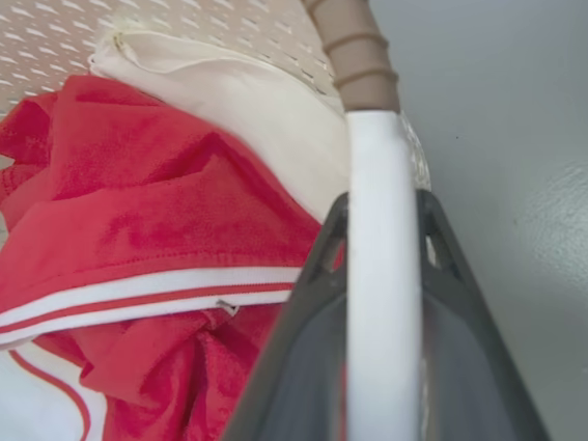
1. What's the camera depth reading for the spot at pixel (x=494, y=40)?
Approximately 21.4 cm.
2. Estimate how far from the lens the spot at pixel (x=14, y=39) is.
Somewhere near 21.6 cm.
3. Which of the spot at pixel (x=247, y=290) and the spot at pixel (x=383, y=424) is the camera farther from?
The spot at pixel (x=247, y=290) is more distant.
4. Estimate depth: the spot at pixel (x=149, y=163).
Depth: 18.7 cm.
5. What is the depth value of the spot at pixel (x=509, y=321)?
Roughly 21.0 cm from the viewpoint.
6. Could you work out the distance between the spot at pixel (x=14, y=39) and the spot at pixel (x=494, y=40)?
Close to 20.5 cm.
